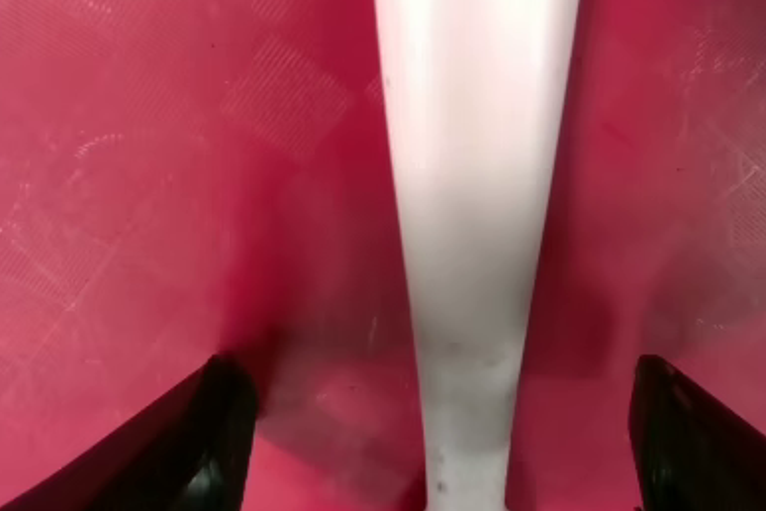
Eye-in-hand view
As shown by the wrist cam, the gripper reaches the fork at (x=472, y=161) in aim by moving up.
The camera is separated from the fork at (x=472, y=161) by 8 cm.
